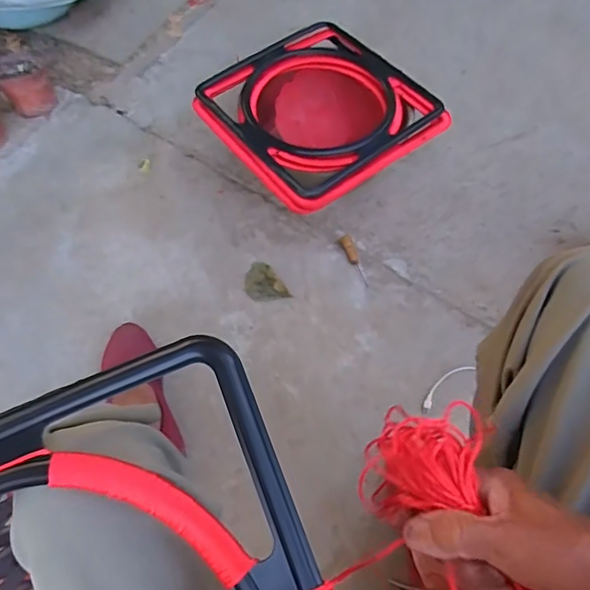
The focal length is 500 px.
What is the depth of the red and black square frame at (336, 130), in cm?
89.6
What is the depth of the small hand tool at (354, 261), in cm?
89.6
